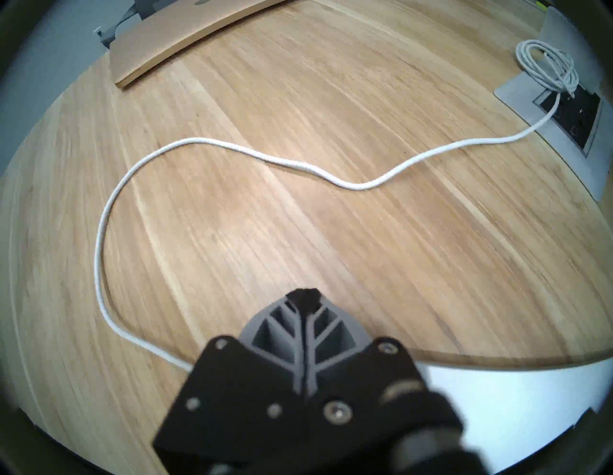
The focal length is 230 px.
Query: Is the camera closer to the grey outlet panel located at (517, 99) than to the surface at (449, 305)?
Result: no
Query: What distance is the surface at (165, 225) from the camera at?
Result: about 147 mm
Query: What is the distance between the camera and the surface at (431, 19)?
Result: about 196 mm
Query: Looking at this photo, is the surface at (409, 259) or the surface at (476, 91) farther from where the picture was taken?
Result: the surface at (476, 91)
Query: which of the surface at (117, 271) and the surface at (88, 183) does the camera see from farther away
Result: the surface at (88, 183)
